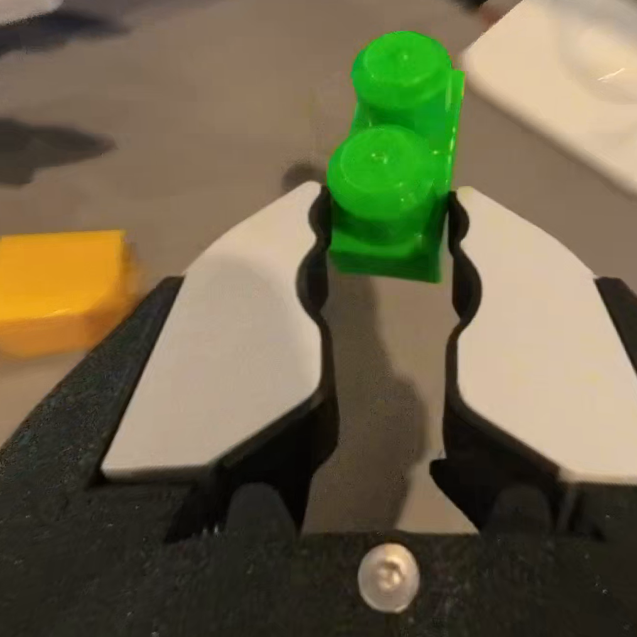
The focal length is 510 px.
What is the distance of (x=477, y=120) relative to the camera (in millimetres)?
288

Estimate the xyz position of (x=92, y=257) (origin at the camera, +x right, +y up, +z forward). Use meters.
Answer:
(-0.076, 0.023, 0.185)

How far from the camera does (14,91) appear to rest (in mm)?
246

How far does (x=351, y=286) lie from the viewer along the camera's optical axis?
0.759ft

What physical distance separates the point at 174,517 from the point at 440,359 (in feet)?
0.57

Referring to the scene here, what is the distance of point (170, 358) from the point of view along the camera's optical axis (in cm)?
8.3

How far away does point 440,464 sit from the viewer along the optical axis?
0.20m

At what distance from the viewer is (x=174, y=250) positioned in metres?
0.23

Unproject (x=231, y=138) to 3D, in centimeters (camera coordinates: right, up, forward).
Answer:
(-4.3, 9.3, 25.4)

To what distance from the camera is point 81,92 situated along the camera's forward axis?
252mm

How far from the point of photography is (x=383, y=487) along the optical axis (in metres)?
0.20

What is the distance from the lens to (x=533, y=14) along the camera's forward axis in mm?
340

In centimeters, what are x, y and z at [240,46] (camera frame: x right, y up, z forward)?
(-4.5, 16.1, 28.2)
